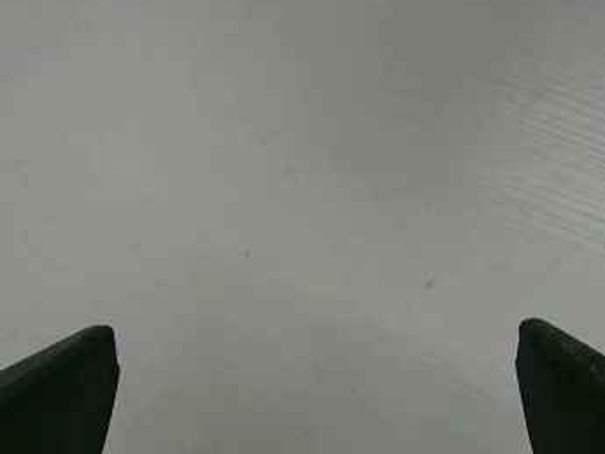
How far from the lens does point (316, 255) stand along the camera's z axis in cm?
31.7

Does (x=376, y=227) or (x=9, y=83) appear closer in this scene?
(x=376, y=227)

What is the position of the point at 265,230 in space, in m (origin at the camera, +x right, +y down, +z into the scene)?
(-0.017, 0.002, 0.325)

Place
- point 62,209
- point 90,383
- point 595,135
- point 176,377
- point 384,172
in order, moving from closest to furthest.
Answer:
point 90,383 → point 595,135 → point 384,172 → point 176,377 → point 62,209

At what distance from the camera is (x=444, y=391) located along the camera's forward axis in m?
0.296

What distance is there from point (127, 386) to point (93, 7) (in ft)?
0.629

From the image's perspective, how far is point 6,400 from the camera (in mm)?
103

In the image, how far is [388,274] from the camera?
0.307 meters

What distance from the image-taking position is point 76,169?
0.358 metres

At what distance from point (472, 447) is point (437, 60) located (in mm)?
170

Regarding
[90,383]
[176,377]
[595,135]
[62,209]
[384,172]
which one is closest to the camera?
[90,383]

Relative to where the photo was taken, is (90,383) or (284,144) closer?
(90,383)

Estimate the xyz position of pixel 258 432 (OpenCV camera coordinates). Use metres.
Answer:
(-0.020, 0.095, 0.320)

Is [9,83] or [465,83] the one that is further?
[9,83]

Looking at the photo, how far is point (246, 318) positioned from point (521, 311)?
12.5 centimetres

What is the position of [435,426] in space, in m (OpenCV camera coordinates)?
(0.058, 0.087, 0.297)

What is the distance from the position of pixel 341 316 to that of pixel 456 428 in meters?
0.070

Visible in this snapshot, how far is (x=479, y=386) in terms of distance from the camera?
0.960 ft

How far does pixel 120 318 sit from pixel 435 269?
0.156 m

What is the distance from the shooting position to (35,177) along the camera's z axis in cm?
36.5

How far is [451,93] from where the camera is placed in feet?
1.000

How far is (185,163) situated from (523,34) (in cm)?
16.7

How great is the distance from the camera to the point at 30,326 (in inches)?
14.16
